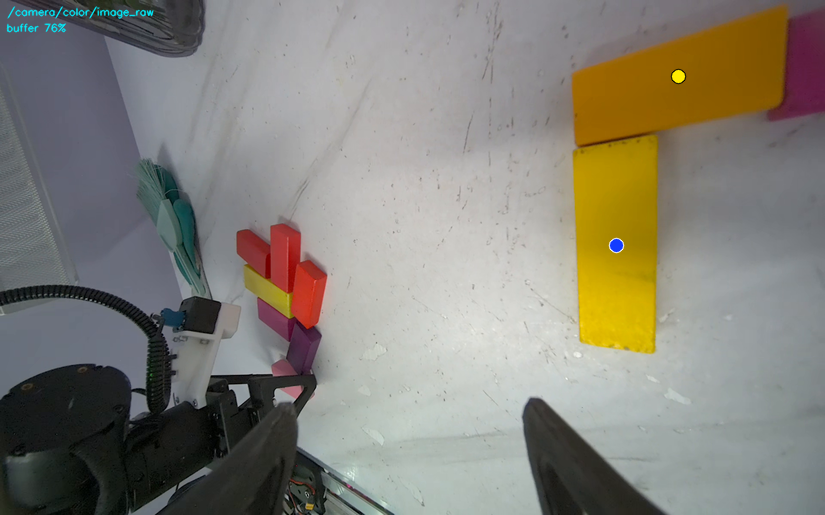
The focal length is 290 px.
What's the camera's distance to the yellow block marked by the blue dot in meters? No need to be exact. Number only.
0.13
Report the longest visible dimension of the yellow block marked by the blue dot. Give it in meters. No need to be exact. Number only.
0.09
